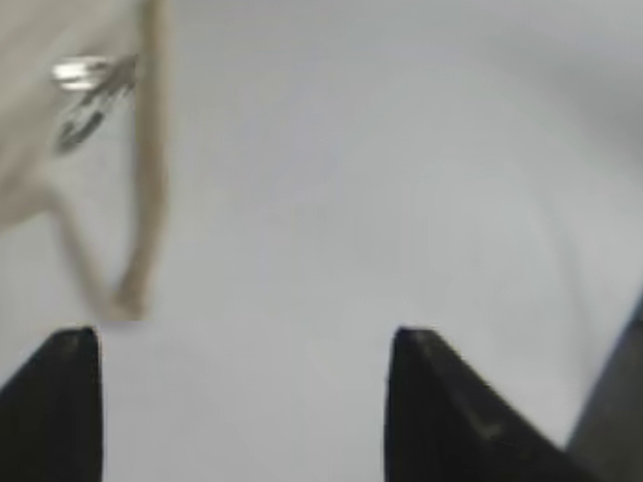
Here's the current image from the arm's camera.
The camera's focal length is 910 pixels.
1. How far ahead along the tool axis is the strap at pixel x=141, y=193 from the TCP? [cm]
About 17.4 cm
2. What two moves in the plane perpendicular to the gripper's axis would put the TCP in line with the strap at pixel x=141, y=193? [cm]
3.1 cm to the left; 4.7 cm down
